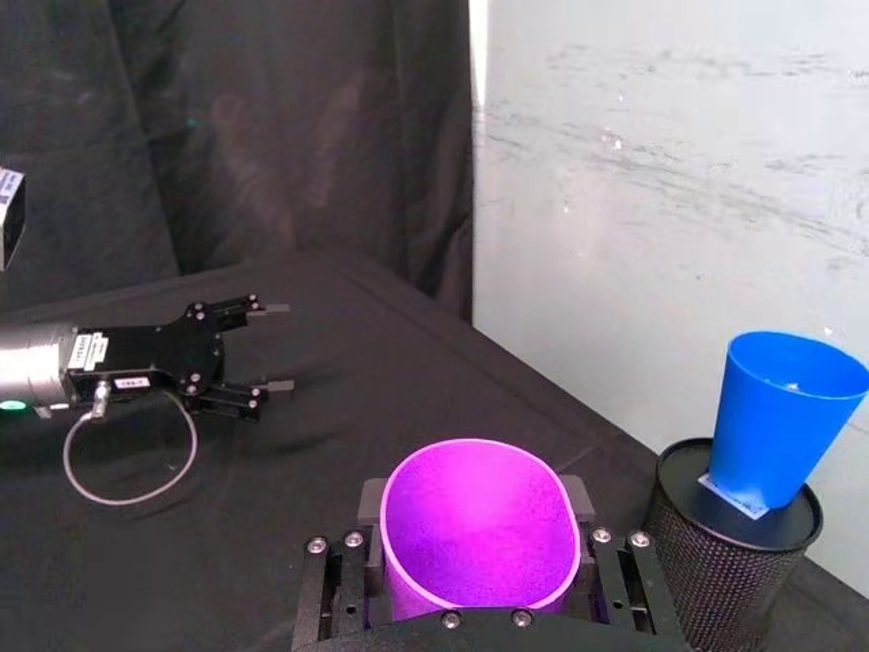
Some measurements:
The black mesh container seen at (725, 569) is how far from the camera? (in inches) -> About 10.7 inches
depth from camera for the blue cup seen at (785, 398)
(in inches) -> About 9.6 inches
